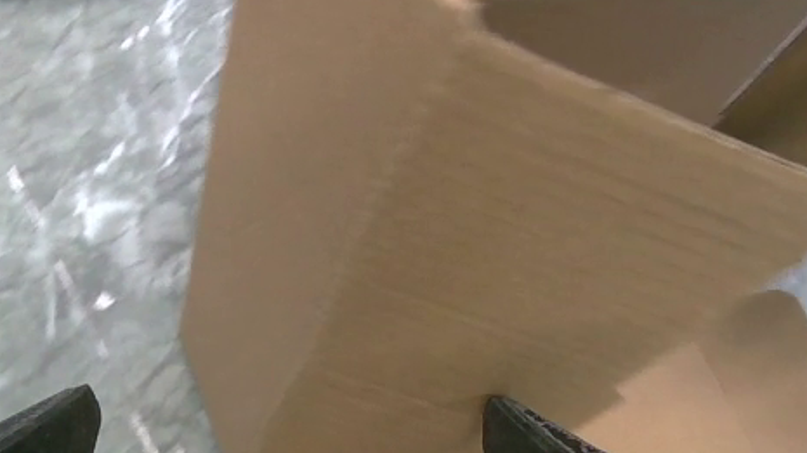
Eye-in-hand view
the cardboard near x=448, y=221 separation from fingertips: 6 cm
end effector tip to the box near x=518, y=134 distance: 8 cm
